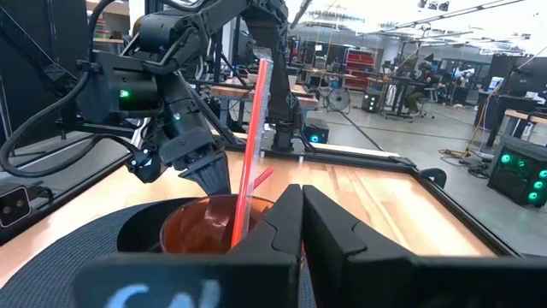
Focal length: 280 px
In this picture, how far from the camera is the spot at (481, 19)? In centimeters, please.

441.8 cm

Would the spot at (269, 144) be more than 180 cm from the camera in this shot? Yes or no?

no

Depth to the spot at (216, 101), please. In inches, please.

79.4 in

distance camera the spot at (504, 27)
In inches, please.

173.5 in

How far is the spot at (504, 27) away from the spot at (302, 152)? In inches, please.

215.7 in

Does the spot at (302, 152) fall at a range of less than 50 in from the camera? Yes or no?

yes

